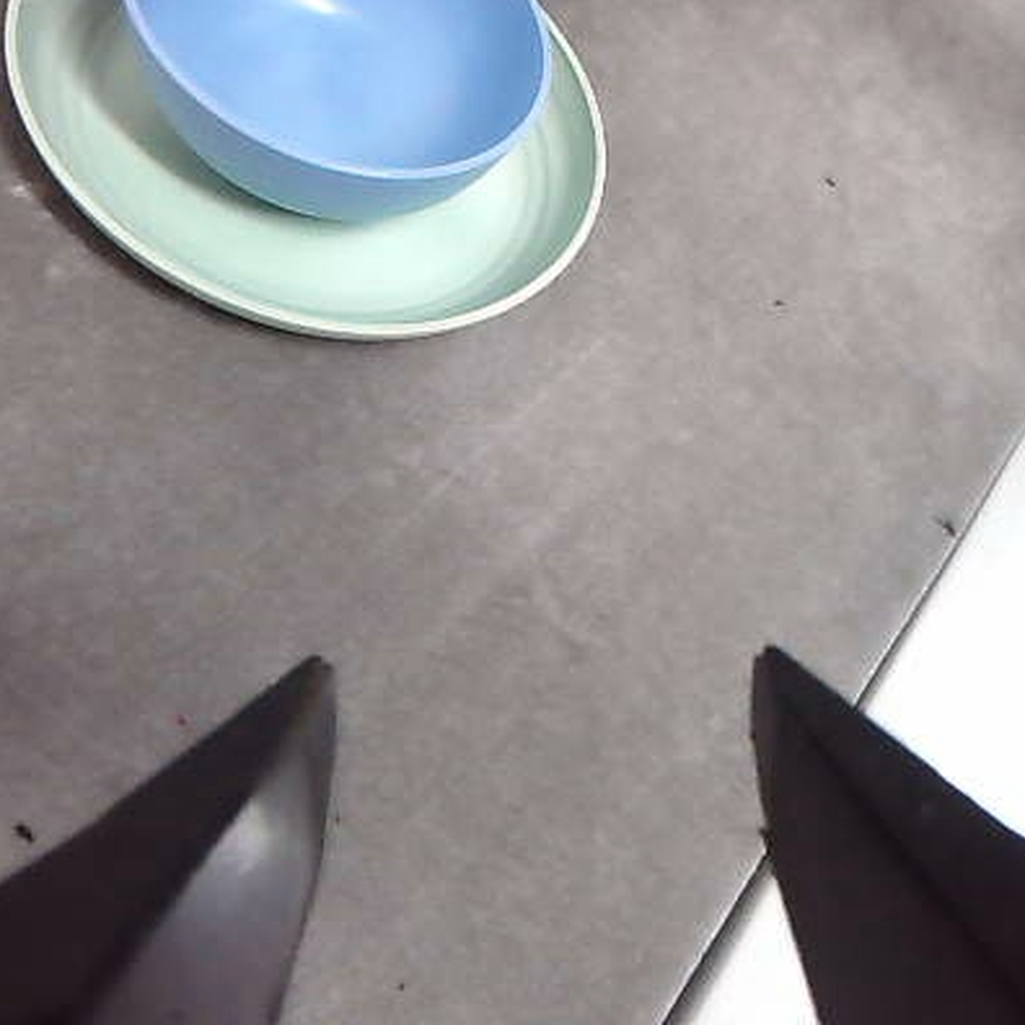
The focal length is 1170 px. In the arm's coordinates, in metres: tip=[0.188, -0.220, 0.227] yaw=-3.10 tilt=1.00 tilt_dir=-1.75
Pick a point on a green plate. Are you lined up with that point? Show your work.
Green plate: pixel (443, 267)
Going straight down, the gripper lands at: (281, 997)
Error right in the picture ≈ 0.025 m
Error up in the picture ≈ 0.224 m
Picture right, in the arm's axes = (cos(yaw), sin(yaw)) = (cos(-3.10), sin(-3.10)) = (-0.999, -0.042)
Picture up, in the arm's axes = (-sin(yaw), cos(yaw)) = (0.042, -0.999)
Move = error right × picture right + error up × picture up = 0.025 × (-0.999, -0.042) + 0.224 × (0.042, -0.999) = (-0.016, -0.225) m
New position = tip + move = (0.188, -0.220) + (-0.016, -0.225) = (0.172, -0.445) m
Length of the move = √((-0.016)² + (-0.225)²) = 0.226 m
Lined up (within 0.02 m)? 0.226 ≥ 0.02, so no
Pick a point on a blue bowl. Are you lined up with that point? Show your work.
Blue bowl: pixel (348, 47)
Going straight down, the gripper lands at: (281, 997)
Error right in the picture ≈ -0.017 m (measured in the arm's xy plane; from this camera angle, the point appears right of the landing spot)
Error up in the picture ≈ 0.309 m
Picture right, in the arm's axes = (cos(yaw), sin(yaw)) = (cos(-3.10), sin(-3.10)) = (-0.999, -0.042)
Picture up, in the arm's axes = (-sin(yaw), cos(yaw)) = (0.042, -0.999)
Move = error right × picture right + error up × picture up = -0.017 × (-0.999, -0.042) + 0.309 × (0.042, -0.999) = (0.030, -0.308) m
New position = tip + move = (0.188, -0.220) + (0.030, -0.308) = (0.218, -0.528) m
Length of the move = √(0.030² + (-0.308)²) = 0.309 m
Lined up (within 0.02 m)? 0.309 ≥ 0.02, so no
